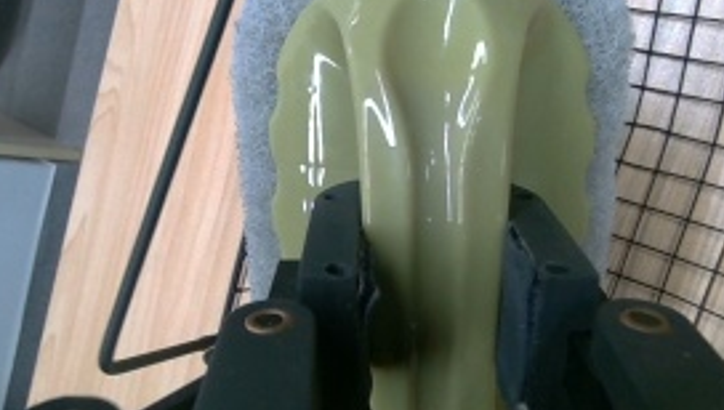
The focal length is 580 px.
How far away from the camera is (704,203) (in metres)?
0.189

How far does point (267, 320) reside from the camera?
0.074 meters

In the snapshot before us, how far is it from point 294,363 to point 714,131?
17.9 centimetres

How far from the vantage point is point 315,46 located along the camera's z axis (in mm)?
95

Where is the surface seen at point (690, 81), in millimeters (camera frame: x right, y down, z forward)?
(110, -42, 192)

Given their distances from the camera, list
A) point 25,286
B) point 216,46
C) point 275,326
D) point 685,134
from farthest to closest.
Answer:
point 25,286 → point 216,46 → point 685,134 → point 275,326

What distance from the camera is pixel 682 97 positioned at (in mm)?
193

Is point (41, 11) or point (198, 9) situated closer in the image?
point (198, 9)

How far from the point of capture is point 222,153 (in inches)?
12.06

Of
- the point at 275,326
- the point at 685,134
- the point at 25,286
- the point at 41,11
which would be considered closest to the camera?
the point at 275,326

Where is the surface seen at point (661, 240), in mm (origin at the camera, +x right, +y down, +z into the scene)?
(102, 12, 196)

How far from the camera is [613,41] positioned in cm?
9.9

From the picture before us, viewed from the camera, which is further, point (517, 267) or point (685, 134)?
point (685, 134)

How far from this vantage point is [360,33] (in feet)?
0.280

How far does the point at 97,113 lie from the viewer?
14.38 inches

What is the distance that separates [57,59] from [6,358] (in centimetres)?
73.4

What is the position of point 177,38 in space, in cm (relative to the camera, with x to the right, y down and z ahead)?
(-10.5, -9.5, 32.8)

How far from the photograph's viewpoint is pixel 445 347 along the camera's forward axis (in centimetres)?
8.8

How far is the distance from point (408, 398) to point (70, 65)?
62.40 inches

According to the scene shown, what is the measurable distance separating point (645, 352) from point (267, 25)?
79 mm

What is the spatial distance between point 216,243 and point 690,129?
225 millimetres

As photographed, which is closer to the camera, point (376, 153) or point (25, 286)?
point (376, 153)

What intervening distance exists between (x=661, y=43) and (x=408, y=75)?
0.151 m
